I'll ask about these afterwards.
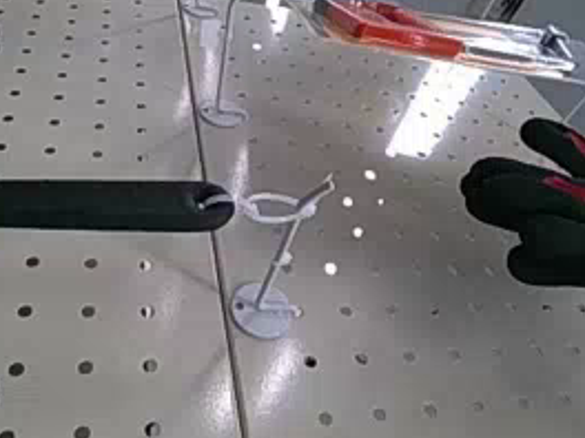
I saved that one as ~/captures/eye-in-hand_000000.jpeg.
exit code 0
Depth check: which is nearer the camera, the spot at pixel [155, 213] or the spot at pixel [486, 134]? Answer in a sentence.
Between the spot at pixel [486, 134] and the spot at pixel [155, 213], the nearer to the camera turns out to be the spot at pixel [155, 213].
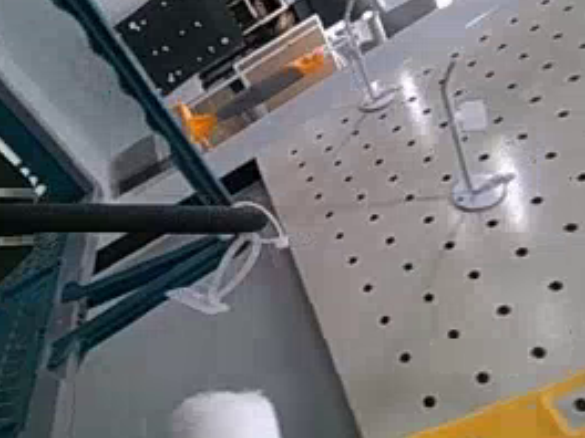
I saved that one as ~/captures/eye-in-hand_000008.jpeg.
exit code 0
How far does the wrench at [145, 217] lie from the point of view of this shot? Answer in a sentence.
The distance between the camera and the wrench at [145, 217] comes out to 14.3 cm.
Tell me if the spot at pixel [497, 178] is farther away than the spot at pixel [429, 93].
No.
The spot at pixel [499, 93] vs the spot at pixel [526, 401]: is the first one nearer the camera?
No.
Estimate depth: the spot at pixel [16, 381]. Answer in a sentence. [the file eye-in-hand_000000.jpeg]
Along the camera's viewing axis, the spot at pixel [16, 381] is 18.9 cm out.
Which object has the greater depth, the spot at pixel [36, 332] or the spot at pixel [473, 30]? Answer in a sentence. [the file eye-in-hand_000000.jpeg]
As for the spot at pixel [36, 332] and the spot at pixel [473, 30], the farther away is the spot at pixel [473, 30].
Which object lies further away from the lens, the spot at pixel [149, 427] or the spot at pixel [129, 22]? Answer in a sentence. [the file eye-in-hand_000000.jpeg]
Of the two, the spot at pixel [149, 427] and the spot at pixel [129, 22], the farther is the spot at pixel [129, 22].
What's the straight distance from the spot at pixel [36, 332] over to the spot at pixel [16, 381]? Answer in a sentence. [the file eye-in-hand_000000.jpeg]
Between the spot at pixel [36, 332] and the spot at pixel [16, 381], the distance is 2.4 cm.
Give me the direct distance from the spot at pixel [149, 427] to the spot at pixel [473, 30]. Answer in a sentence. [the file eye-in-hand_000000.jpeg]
The distance from the spot at pixel [149, 427] to the spot at pixel [473, 30] is 36.3 cm.
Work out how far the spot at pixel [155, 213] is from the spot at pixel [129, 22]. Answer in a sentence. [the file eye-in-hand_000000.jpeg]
A straight line from the spot at pixel [155, 213] to the spot at pixel [129, 22] would be 32.6 cm long.
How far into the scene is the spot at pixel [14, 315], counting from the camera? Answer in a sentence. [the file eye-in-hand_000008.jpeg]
As far as I can tell, the spot at pixel [14, 315] is 28.5 cm from the camera.
